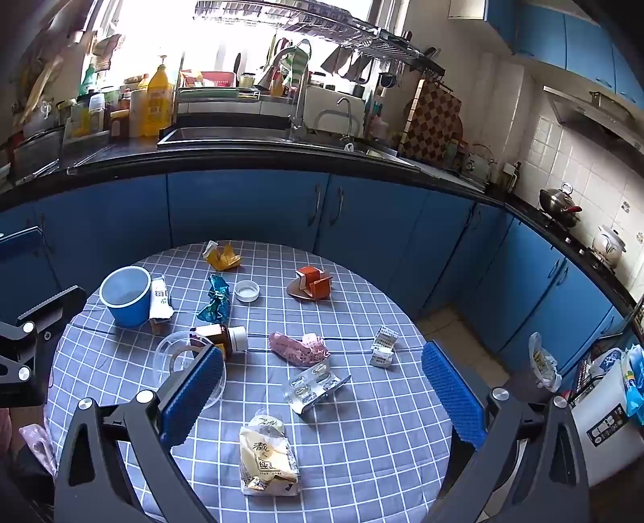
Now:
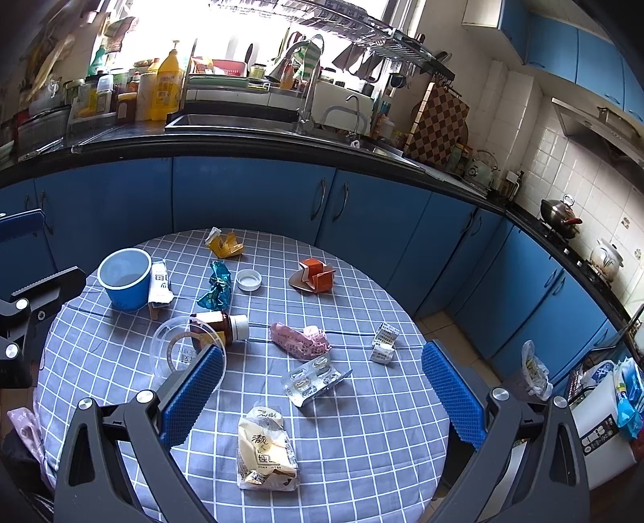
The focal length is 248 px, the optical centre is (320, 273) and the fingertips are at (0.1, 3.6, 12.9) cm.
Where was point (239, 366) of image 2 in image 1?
[240, 376]
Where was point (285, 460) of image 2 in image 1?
[287, 466]
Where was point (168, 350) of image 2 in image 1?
[171, 363]
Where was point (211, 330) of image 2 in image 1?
[211, 344]
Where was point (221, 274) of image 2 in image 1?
[219, 287]
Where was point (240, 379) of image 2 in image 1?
[241, 388]
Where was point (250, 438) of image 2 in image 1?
[252, 446]
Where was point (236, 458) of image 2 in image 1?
[239, 465]
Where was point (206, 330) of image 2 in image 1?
[205, 343]
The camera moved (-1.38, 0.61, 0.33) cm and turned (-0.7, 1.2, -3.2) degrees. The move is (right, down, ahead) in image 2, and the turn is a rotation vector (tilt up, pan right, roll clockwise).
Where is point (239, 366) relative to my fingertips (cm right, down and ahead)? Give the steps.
Match in image 1: (240, 376)
Lens distortion: too large to triangulate
Estimated depth ≈ 26.4 cm
Right of the camera ≈ -9.5 cm
Down from the camera ≈ 10.9 cm
Offset = (right, down, depth) - fingertips = (-9.5, 10.9, 26.4) - (0.1, 3.6, 12.9) = (-9.6, 7.3, 13.5) cm
If I closed now, would that point be between the fingertips? no
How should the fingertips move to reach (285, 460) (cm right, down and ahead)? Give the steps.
Match in image 1: (287, 466)
Lens distortion: too large to triangulate
Estimated depth ≈ 17.7 cm
Right of the camera ≈ -3.2 cm
Down from the camera ≈ 17.0 cm
Offset = (right, down, depth) - fingertips = (-3.2, 17.0, 17.7) - (0.1, 3.6, 12.9) = (-3.3, 13.4, 4.8) cm
If I closed now, would that point be between the fingertips? no
